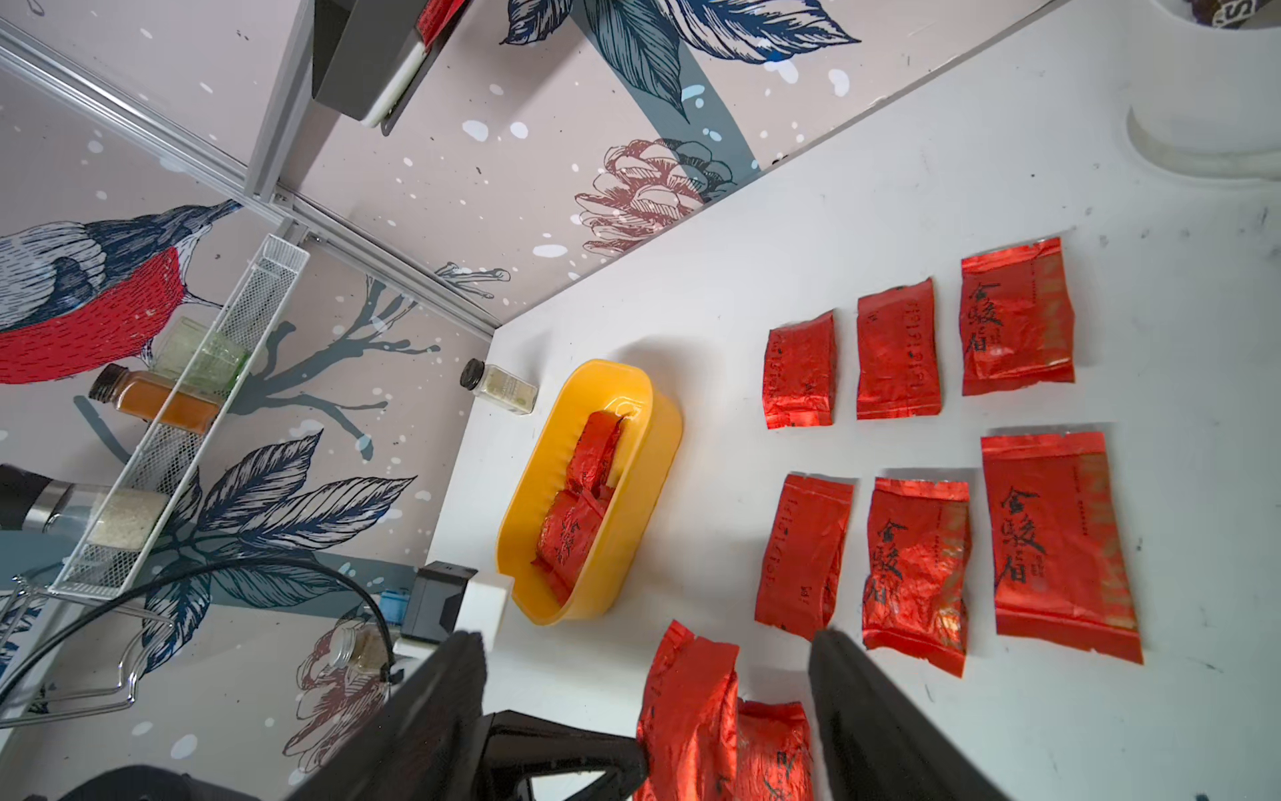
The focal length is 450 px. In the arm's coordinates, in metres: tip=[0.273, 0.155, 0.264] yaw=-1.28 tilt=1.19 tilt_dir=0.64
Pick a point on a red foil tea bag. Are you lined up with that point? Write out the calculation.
Red foil tea bag: pixel (1065, 602)
Where the gripper would land if lowered vertically: (934, 698)
Error right in the picture ≈ 0.075 m
Error up in the picture ≈ 0.037 m
Picture right, in the arm's axes = (cos(yaw), sin(yaw)) = (cos(-1.28), sin(-1.28)) = (0.287, -0.958)
Picture up, in the arm's axes = (-sin(yaw), cos(yaw)) = (0.958, 0.287)
Move = error right · picture right + error up · picture up = 0.075 · (0.287, -0.958) + 0.037 · (0.958, 0.287) = (0.057, -0.061) m
New position = tip + move = (0.273, 0.155) + (0.057, -0.061) = (0.330, 0.094) m
Distance to move = √(0.057² + (-0.061)²) = 0.083 m
Lined up (within 0.02 m)? 0.083 ≥ 0.02, so no
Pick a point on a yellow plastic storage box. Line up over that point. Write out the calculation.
Yellow plastic storage box: pixel (607, 385)
Where the gripper would land if lowered vertically: (934, 698)
Error right in the picture ≈ -0.236 m
Error up in the picture ≈ 0.288 m
Picture right, in the arm's axes = (cos(yaw), sin(yaw)) = (cos(-1.28), sin(-1.28)) = (0.287, -0.958)
Picture up, in the arm's axes = (-sin(yaw), cos(yaw)) = (0.958, 0.287)
Move = error right · picture right + error up · picture up = -0.236 · (0.287, -0.958) + 0.288 · (0.958, 0.287) = (0.208, 0.309) m
New position = tip + move = (0.273, 0.155) + (0.208, 0.309) = (0.481, 0.464) m
Distance to move = √(0.208² + 0.309²) = 0.372 m
Lined up before moving (within 0.02 m)? 0.372 ≥ 0.02, so no
